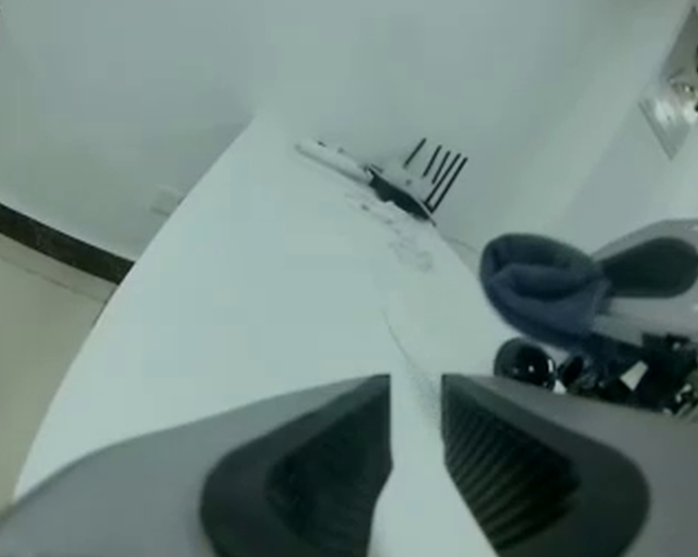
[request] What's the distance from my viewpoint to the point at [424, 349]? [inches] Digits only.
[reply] 15.7
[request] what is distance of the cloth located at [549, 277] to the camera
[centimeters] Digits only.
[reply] 17.9
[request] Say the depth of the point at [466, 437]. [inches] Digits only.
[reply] 4.1
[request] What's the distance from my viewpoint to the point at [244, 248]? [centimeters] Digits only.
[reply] 38.1
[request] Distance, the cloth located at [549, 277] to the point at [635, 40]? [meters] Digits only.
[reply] 1.522
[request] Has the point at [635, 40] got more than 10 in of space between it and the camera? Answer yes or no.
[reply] yes
